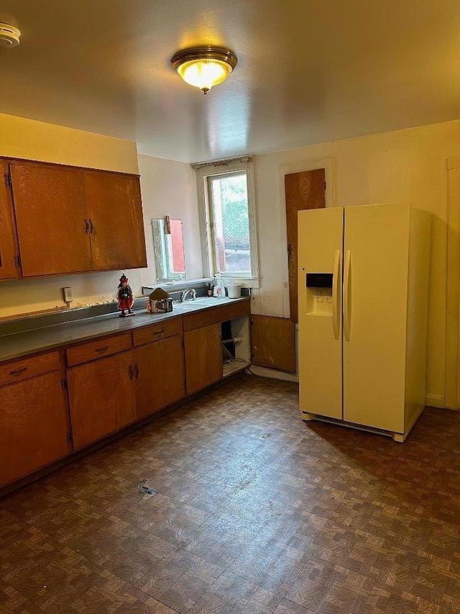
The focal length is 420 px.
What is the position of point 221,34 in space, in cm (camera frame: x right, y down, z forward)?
(-4, -120, 187)

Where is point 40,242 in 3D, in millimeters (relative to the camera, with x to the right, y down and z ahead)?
(-1317, -450, 2943)

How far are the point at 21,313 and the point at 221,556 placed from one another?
7.08 ft

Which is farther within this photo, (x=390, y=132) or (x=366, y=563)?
(x=390, y=132)

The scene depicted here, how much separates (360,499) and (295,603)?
837 mm

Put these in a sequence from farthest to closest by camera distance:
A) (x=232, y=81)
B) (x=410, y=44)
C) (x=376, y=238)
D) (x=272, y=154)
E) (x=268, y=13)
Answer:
1. (x=272, y=154)
2. (x=376, y=238)
3. (x=232, y=81)
4. (x=410, y=44)
5. (x=268, y=13)

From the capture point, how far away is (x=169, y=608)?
1764mm

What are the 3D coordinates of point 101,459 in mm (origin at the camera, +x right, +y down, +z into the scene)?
(-924, 1097, 3049)

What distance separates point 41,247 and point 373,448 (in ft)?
9.03

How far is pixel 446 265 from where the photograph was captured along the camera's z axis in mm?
3549

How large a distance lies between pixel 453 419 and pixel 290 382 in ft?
5.29

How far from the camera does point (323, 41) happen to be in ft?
6.47

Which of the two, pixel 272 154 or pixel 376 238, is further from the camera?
pixel 272 154

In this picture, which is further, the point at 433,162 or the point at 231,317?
the point at 231,317

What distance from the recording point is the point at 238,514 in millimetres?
2359

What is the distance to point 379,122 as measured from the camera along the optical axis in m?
3.40

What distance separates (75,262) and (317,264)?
6.05ft

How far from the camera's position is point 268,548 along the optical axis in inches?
82.0

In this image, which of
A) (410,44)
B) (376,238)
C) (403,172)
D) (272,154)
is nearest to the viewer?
(410,44)

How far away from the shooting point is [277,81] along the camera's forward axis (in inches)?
95.8

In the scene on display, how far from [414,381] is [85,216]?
2839 mm

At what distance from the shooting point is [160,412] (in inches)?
148

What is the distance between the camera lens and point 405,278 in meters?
2.94
